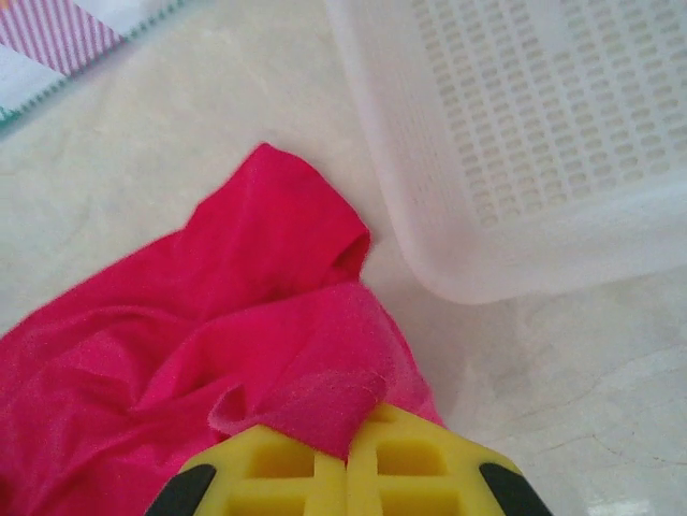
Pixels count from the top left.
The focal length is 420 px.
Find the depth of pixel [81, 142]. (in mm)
447
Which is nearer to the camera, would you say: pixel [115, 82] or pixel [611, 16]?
pixel [611, 16]
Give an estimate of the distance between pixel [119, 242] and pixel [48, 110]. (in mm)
184
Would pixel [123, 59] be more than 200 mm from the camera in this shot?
Yep.
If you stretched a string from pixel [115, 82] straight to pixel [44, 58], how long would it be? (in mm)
82
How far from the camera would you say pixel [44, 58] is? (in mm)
439
